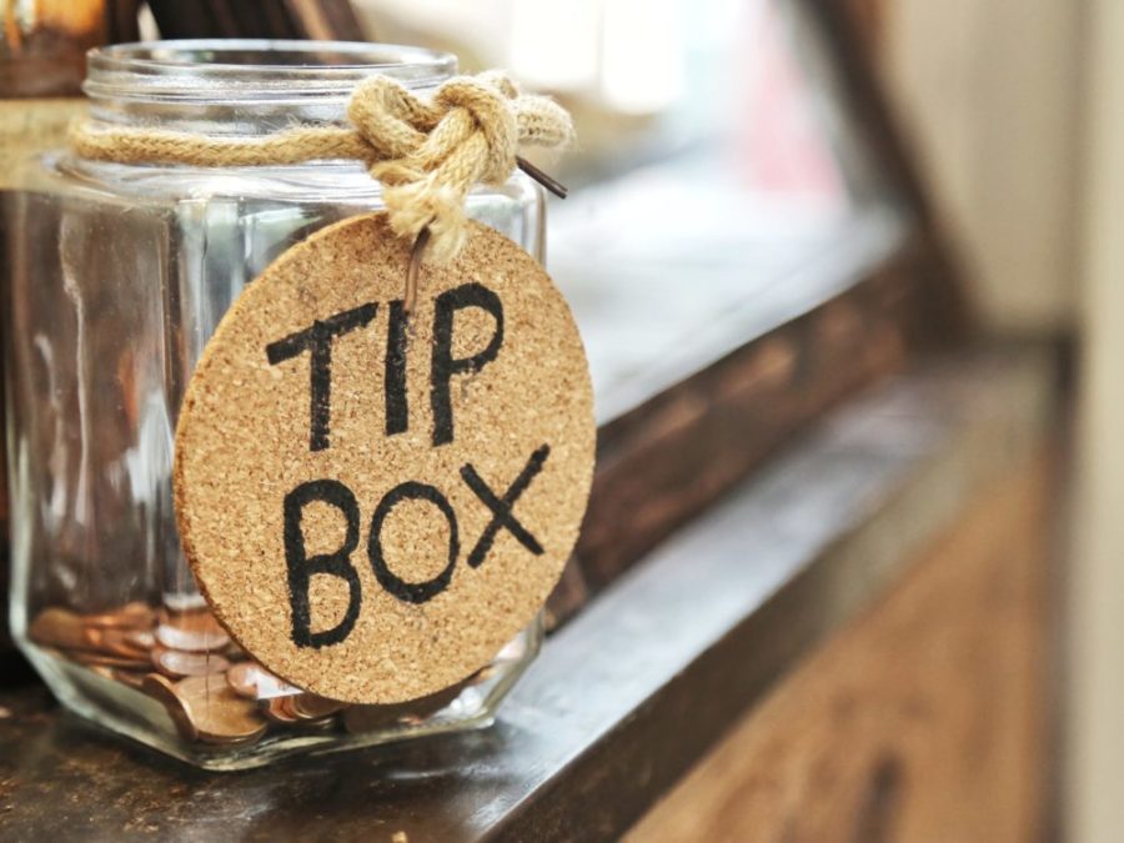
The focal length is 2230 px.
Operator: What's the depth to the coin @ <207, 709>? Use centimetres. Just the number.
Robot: 43.7
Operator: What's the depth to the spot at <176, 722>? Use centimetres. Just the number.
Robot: 44.0
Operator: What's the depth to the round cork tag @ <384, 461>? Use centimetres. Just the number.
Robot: 42.9
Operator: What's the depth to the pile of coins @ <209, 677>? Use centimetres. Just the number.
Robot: 43.7
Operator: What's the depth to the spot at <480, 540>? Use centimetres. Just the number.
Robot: 45.0
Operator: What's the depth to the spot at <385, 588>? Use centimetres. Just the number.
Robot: 43.5
